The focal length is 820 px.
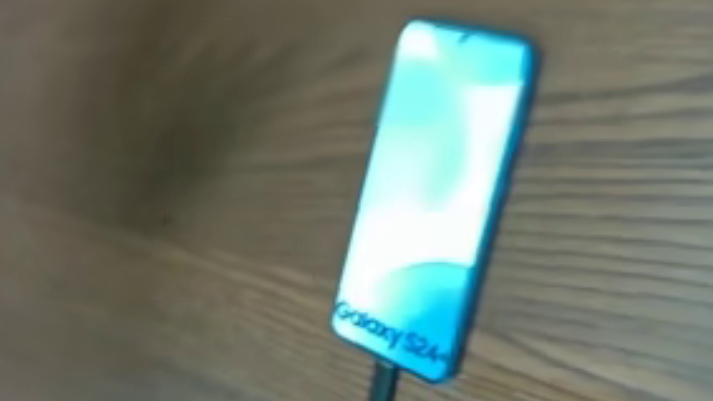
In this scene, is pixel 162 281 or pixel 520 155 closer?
pixel 520 155

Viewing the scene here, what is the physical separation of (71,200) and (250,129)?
17.6 centimetres

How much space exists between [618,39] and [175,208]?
0.946 ft

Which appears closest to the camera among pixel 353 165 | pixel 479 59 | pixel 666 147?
pixel 666 147

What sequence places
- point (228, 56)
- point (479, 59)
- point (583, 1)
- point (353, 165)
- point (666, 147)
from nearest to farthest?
point (666, 147) → point (583, 1) → point (479, 59) → point (353, 165) → point (228, 56)

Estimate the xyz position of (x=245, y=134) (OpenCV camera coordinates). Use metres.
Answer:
(-0.060, -0.036, 0.472)

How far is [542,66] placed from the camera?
351mm

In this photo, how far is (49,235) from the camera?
59.6 centimetres

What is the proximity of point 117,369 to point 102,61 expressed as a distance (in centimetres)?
19.9

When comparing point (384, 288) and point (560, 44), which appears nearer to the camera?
point (560, 44)

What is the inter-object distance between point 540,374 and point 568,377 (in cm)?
1.3

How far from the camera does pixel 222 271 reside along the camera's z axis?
0.477 metres

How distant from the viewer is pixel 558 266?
340 millimetres

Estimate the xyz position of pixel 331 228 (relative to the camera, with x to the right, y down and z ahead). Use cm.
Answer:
(-1.1, 1.5, 42.5)

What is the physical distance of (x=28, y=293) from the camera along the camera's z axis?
609mm

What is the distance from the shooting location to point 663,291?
1.012 feet

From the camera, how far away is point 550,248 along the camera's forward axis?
0.343 metres

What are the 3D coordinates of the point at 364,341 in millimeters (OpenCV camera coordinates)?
(5, 68, 395)

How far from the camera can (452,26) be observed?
1.259ft

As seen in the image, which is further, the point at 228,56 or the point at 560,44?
the point at 228,56

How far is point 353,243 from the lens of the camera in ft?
1.329

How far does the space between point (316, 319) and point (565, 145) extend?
0.163 metres

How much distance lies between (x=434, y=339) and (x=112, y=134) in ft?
0.938
